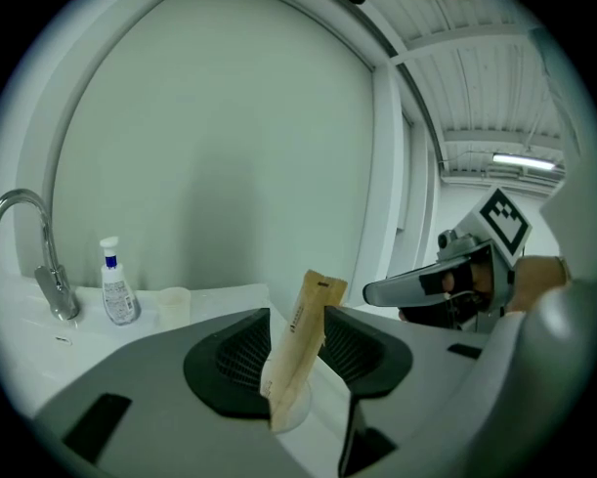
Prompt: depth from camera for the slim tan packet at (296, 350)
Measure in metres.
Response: About 0.116m from the camera.

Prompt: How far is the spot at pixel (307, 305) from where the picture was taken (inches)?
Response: Estimated at 4.8in.

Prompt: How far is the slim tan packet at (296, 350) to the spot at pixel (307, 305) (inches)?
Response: About 1.8in.

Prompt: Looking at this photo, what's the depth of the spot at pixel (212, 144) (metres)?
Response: It's roughly 0.380m from the lens.

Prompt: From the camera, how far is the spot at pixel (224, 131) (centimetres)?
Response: Somewhere near 38.9cm.

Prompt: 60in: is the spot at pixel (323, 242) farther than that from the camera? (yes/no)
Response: no

